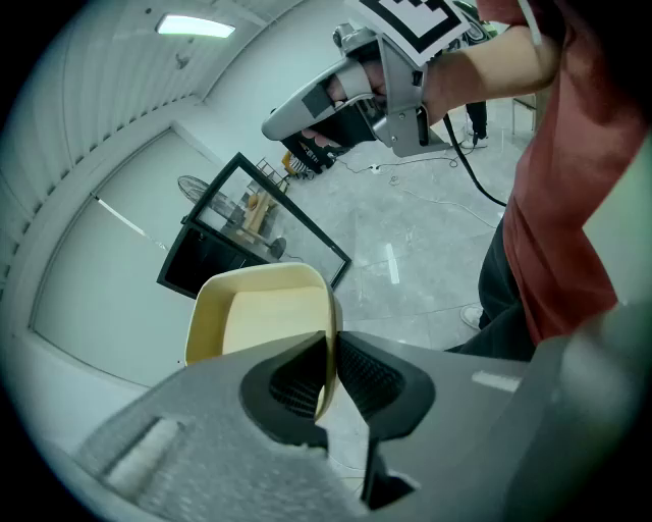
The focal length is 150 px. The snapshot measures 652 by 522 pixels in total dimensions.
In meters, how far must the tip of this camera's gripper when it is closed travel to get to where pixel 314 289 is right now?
0.053

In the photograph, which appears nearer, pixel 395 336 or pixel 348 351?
pixel 348 351

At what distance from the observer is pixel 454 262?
78.5 centimetres

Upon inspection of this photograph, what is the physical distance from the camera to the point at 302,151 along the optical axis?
235.8cm

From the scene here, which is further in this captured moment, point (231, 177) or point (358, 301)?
point (358, 301)

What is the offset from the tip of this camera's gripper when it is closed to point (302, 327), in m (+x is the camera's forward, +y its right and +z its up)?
(0.034, -0.033, -0.015)

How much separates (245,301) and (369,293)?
970mm

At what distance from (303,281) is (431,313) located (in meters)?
0.903

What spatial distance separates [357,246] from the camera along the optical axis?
4.272ft

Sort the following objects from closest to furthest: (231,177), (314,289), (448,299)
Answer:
(314,289) < (231,177) < (448,299)

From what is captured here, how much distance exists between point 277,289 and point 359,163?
91.73 inches

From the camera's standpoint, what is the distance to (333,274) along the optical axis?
47.58 inches

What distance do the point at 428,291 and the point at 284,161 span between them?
326.8 centimetres

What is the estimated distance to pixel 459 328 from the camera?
61.8 centimetres

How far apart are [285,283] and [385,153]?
2263 millimetres

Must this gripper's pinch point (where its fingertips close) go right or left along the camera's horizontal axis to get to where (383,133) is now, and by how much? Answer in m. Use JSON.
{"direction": "right", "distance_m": 0.048}

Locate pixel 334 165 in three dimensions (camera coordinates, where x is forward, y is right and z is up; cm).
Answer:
(239.6, 12.5, 159.5)

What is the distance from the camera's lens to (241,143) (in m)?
2.349

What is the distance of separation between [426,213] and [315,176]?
7.162 ft

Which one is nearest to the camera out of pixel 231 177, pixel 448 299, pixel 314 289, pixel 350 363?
pixel 350 363

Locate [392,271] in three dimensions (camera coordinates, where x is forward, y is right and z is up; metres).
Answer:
(1.013, 0.452, -0.090)

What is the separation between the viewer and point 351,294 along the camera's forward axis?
1.115 metres

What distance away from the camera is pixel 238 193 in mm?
620

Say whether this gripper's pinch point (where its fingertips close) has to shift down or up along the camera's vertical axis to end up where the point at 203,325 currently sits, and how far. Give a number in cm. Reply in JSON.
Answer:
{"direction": "down", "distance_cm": 3.0}

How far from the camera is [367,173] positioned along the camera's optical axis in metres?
1.737

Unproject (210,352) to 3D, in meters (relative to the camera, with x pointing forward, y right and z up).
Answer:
(0.147, -0.146, -0.117)

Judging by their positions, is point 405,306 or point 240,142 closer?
point 405,306
